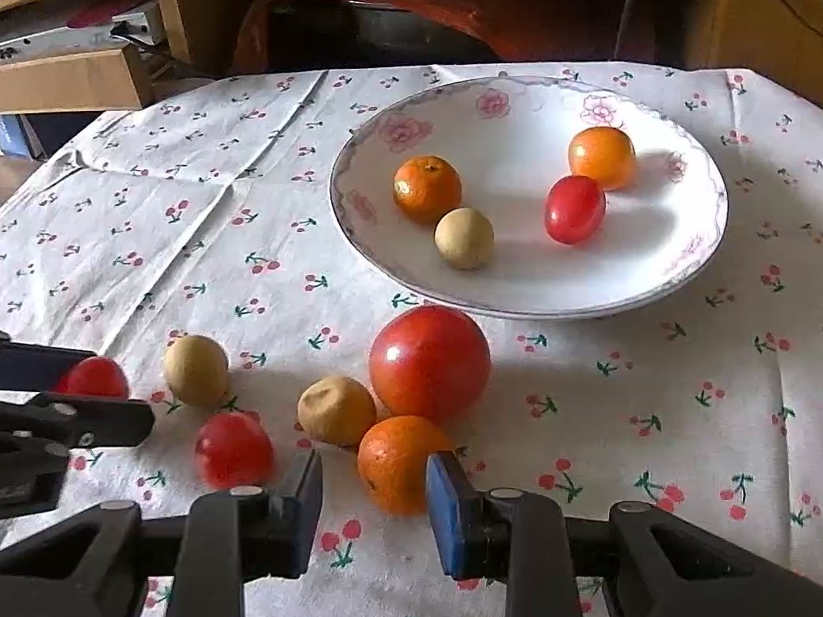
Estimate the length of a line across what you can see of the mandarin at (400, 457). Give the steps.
Real span ≈ 3.2 cm
Opposite edges: (379, 507), (418, 416)
Span in the image = sqrt((418 - 379)^2 + (507 - 416)^2) = 99 px
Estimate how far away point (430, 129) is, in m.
0.310
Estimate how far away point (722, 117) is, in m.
0.297
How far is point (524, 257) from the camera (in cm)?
25.5
